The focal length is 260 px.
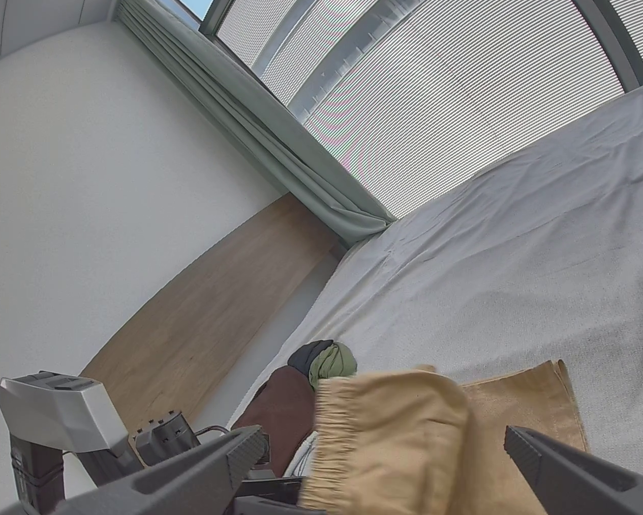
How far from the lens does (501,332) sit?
0.905 feet

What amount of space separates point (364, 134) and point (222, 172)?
29.58 inches

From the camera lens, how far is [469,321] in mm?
342

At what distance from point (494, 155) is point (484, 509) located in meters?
1.239

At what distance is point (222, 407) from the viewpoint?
33.69 inches

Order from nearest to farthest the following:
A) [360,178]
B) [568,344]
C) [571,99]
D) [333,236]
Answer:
[568,344]
[571,99]
[360,178]
[333,236]

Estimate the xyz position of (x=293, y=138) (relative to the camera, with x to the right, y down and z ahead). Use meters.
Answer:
(-0.152, -0.587, 1.297)

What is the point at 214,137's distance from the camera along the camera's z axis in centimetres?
146.6

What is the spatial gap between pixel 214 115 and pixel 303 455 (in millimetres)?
1609

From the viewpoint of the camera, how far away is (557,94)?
0.716 m

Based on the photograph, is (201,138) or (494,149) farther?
(201,138)

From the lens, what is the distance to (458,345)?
1.054 feet

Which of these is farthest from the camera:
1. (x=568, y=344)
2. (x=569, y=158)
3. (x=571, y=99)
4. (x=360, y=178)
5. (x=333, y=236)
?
(x=333, y=236)

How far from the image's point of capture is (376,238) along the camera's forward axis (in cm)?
126.4

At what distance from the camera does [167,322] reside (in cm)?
90.2

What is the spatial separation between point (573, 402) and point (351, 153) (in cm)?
132.9

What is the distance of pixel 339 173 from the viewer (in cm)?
131.4

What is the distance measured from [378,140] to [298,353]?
102.2cm

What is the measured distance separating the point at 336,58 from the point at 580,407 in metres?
1.460

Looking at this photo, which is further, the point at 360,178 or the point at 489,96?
the point at 360,178

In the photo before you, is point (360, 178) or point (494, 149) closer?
point (494, 149)

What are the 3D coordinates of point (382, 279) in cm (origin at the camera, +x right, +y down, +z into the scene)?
(17.7, 6.1, 75.6)

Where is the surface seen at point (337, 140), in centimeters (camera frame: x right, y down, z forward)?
(6.5, -58.5, 129.6)
